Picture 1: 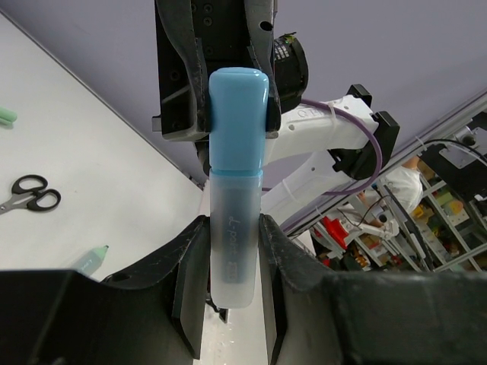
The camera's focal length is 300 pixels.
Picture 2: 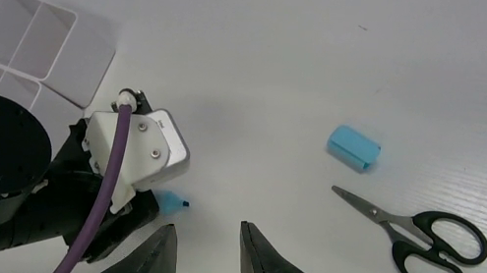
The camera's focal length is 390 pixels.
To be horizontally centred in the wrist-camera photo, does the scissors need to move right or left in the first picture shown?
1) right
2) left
1)
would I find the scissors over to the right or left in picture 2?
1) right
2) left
1)
